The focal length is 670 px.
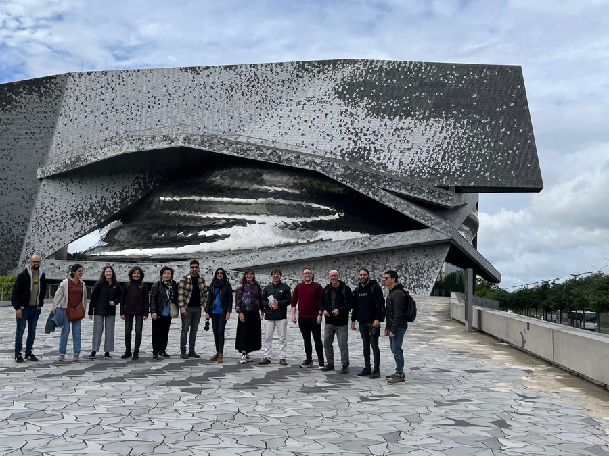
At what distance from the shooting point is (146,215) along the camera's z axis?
42.2 m

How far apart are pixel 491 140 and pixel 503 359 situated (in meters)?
29.1

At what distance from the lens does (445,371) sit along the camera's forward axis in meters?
10.3

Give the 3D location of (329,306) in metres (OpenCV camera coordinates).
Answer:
(0.37, 1.18, 10.09)

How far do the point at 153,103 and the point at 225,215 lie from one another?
8581 millimetres

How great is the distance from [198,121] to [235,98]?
2.61 m

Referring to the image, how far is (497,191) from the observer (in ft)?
132

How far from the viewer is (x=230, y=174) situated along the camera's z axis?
3945 centimetres

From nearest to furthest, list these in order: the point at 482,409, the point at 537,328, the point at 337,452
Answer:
1. the point at 337,452
2. the point at 482,409
3. the point at 537,328

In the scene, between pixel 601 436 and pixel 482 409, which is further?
pixel 482 409

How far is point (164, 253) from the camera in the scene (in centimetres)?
3612

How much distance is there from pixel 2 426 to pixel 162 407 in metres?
1.60

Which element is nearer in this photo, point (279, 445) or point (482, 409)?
point (279, 445)

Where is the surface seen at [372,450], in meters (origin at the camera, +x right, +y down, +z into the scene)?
(0.52, 1.73, 5.18)

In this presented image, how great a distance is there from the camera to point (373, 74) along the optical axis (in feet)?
130

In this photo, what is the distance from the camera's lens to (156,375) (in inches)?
357

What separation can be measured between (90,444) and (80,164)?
114 ft

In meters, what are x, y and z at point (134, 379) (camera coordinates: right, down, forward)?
(-2.22, 1.98, 8.63)

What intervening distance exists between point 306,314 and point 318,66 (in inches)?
1236

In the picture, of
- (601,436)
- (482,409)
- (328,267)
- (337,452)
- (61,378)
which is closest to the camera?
(337,452)

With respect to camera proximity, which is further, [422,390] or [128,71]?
[128,71]

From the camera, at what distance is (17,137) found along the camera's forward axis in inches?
1599

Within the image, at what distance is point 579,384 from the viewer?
9294mm
